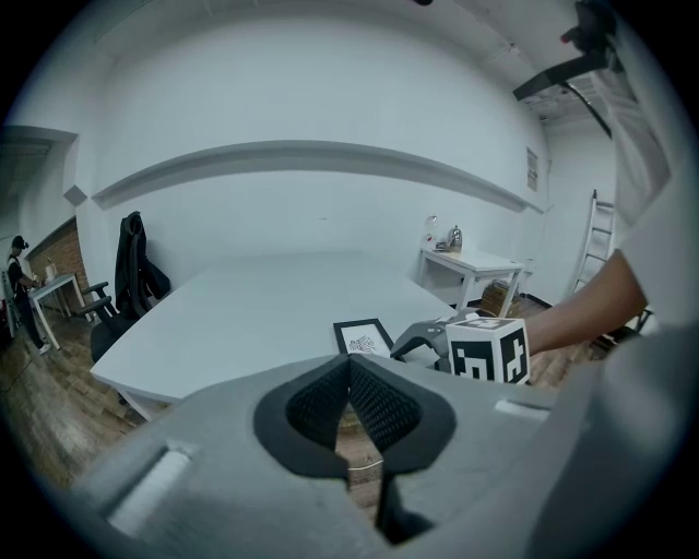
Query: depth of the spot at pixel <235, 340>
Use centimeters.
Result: 32.1
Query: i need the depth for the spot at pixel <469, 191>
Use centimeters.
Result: 130.9
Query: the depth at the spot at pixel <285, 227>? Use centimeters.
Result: 112.7
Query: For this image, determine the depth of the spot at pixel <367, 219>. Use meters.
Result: 1.231
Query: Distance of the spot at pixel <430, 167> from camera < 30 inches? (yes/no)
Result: No
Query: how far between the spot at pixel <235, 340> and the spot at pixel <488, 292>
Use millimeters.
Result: 2575
